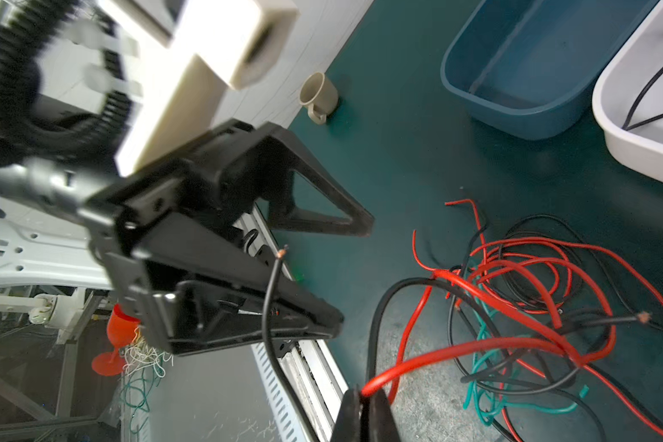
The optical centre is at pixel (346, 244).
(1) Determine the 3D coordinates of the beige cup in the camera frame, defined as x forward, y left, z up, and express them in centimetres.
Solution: (51.2, 8.3, 24.4)
